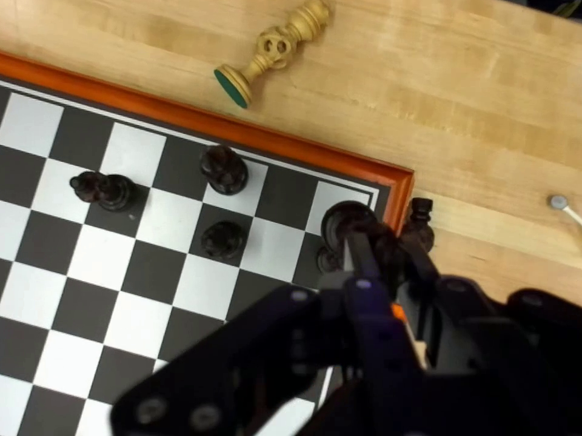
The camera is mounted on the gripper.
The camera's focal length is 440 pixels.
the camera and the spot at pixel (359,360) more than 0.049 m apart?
Yep
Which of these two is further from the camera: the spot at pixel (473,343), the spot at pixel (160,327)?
The spot at pixel (160,327)
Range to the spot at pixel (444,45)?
0.360 m
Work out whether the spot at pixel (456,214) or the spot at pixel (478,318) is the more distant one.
The spot at pixel (456,214)
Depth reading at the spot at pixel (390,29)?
0.360 m
